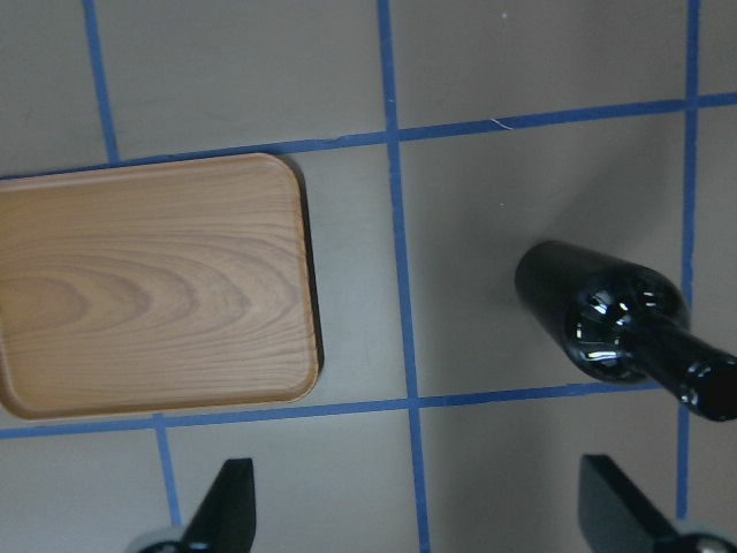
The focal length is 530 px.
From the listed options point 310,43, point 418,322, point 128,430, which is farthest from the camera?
point 128,430

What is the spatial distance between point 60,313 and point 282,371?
0.698 feet

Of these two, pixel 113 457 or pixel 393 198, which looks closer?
pixel 393 198

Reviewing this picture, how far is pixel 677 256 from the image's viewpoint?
18.01 inches

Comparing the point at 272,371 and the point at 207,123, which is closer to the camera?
the point at 207,123

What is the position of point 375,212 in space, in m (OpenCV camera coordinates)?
(0.004, -0.057, 0.463)

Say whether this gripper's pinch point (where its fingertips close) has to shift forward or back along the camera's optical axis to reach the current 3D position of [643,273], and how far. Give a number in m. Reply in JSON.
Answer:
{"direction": "forward", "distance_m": 0.153}

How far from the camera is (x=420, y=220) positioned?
463 mm

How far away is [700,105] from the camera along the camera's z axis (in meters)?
0.433

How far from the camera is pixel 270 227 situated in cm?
46.8

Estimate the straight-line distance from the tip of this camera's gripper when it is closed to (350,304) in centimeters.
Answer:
32.3

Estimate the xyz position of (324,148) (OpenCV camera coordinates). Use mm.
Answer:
(-41, -111, 455)

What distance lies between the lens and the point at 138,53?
44.8cm

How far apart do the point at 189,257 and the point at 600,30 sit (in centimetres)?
39.3

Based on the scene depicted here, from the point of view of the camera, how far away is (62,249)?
482 millimetres

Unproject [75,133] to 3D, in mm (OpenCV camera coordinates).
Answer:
(-258, -126, 463)

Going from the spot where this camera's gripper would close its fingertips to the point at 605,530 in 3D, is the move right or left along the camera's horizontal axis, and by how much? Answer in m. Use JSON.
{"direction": "right", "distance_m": 0.045}

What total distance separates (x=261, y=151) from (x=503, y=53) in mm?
216

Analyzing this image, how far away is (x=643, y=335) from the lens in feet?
0.895

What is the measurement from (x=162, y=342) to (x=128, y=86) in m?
0.227

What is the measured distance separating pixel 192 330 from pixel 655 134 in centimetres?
43.5

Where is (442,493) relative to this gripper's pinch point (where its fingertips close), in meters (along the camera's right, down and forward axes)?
(0.056, 0.148, 0.351)

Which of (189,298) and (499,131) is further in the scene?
(189,298)

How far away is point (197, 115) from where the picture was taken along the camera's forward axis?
455mm

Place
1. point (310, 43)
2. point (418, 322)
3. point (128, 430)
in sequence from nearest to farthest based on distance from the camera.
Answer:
point (310, 43), point (418, 322), point (128, 430)

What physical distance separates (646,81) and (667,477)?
35.6cm

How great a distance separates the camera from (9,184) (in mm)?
472
